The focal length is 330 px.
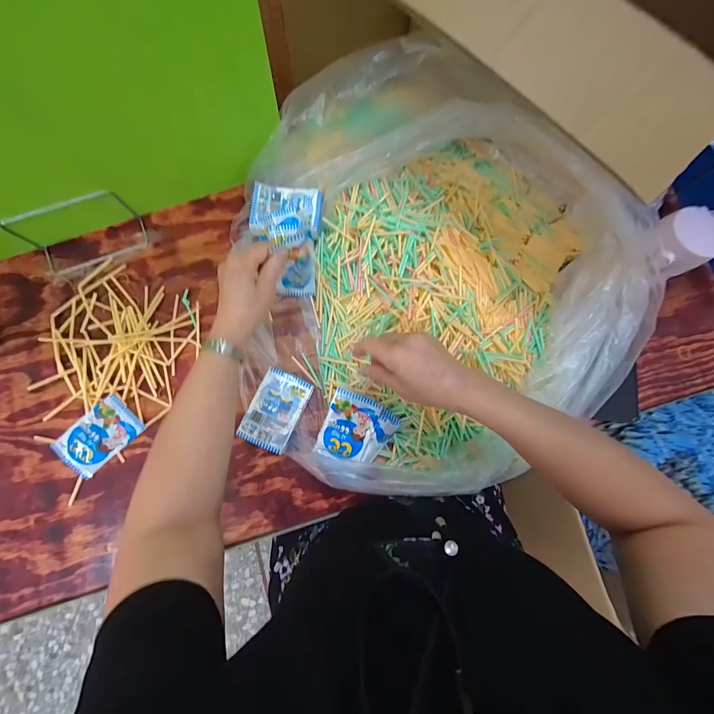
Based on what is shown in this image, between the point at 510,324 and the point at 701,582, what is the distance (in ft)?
1.015

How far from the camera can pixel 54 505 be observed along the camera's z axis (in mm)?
460

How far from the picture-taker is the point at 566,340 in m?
0.425

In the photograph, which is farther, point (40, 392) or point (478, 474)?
point (40, 392)

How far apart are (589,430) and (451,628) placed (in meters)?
0.206

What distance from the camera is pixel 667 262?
369mm

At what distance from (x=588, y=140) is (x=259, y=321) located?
0.375 m

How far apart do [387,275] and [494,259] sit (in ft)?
0.553

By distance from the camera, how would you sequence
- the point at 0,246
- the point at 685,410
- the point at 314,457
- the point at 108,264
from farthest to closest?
1. the point at 685,410
2. the point at 0,246
3. the point at 108,264
4. the point at 314,457

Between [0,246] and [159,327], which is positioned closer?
[159,327]

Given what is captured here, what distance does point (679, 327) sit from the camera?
0.549 m

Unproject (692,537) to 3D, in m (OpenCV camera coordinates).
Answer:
(0.249, 0.134, 0.247)

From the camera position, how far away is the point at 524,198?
20.05 inches

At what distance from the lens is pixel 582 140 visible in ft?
1.039

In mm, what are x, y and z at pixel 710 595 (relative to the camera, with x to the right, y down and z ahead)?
(232, 157, 218)

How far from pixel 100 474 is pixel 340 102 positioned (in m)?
0.586

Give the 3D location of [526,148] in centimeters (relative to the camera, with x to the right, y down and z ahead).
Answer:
(22.5, -27.7, 44.2)

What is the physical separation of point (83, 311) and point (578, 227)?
72.2 cm

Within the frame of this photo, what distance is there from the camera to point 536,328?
1.550 ft

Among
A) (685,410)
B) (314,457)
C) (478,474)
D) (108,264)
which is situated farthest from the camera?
(685,410)

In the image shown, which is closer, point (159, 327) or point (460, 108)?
point (460, 108)

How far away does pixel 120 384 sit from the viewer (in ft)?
1.552

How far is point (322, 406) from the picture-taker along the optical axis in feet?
1.607
